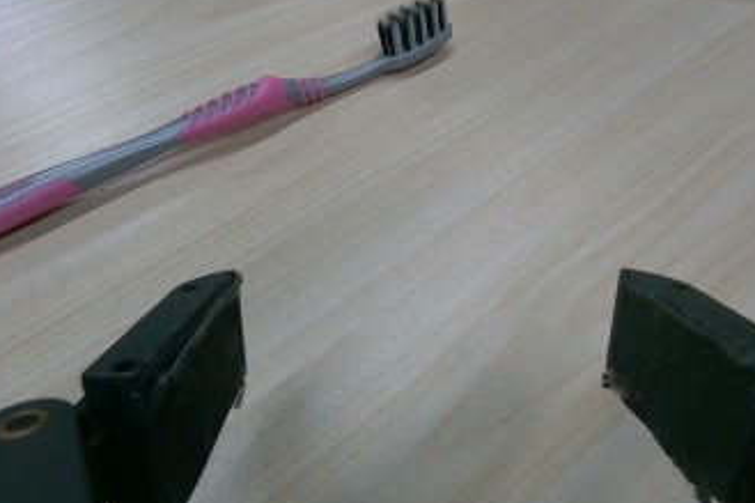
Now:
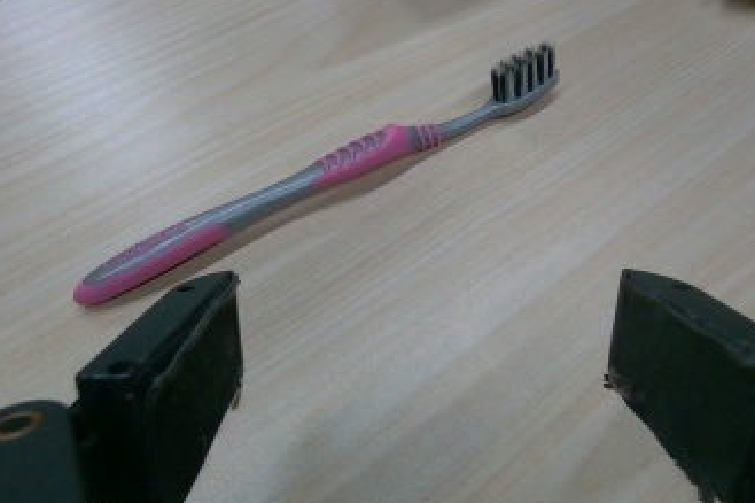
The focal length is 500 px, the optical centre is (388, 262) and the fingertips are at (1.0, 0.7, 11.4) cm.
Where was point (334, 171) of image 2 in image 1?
[201, 124]
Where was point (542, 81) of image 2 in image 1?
[433, 35]
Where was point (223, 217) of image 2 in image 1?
[74, 171]
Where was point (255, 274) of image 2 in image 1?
[111, 234]
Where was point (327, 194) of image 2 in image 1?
[197, 150]
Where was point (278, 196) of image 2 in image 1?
[139, 150]
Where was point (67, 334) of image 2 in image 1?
out of view
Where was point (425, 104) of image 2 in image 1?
[313, 59]
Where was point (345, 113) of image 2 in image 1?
[227, 68]
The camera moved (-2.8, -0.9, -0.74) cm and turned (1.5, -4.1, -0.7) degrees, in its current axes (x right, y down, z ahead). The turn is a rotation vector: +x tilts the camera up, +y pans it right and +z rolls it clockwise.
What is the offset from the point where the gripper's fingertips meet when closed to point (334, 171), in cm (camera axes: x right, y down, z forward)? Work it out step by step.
In image 1: (201, 124)
Lens distortion: small
With the camera's turn undone = (201, 124) rotated by (-1.5, 4.1, 0.7) degrees = (243, 139)
Disparity in x = 243 − 334 = -91 px
Pixels from centre = 243 − 388 = -145 px
Depth = (focal length × move right − pixels from centre × move ahead) ÷ disparity = (500 × (-2.8) − (-145) × (-0.74)) ÷ (-91) = (-1400 − 107.3) ÷ (-91) = -1507.3 ÷ (-91) = 16.6 cm
Right of the camera = (x − centre x) × depth ÷ focal length = (334 − 388) × 16.6 ÷ 500 = -1.8 cm
Down from the camera = (y − centre y) × depth ÷ focal length = (171 − 262) × 16.6 ÷ 500 = -3.0 cm
From the fingertips = (right, down, depth) − fingertips = (-1.8, -3.0, 16.6) − (1.0, 0.7, 11.4) = (-2.8, -3.7, 5.2) cm
Between the fingers? no
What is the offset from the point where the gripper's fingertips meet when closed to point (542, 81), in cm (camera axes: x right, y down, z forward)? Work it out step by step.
In image 1: (433, 35)
Lens distortion: small
With the camera's turn undone = (433, 35) rotated by (-1.5, 4.1, 0.7) degrees = (471, 49)
Disparity in x = 471 − 542 = -71 px
Pixels from centre = 471 − 388 = 83 px
Depth = (focal length × move right − pixels from centre × move ahead) ÷ disparity = (500 × (-2.8) − 83 × (-0.74)) ÷ (-71) = (-1400 − (-61.42)) ÷ (-71) = -1338.58 ÷ (-71) = 18.9 cm
Right of the camera = (x − centre x) × depth ÷ focal length = (542 − 388) × 18.9 ÷ 500 = 5.8 cm
Down from the camera = (y − centre y) × depth ÷ focal length = (81 − 262) × 18.9 ÷ 500 = -6.8 cm
From the fingertips = (right, down, depth) − fingertips = (5.8, -6.8, 18.9) − (1.0, 0.7, 11.4) = (4.8, -7.5, 7.5) cm
Between the fingers? no
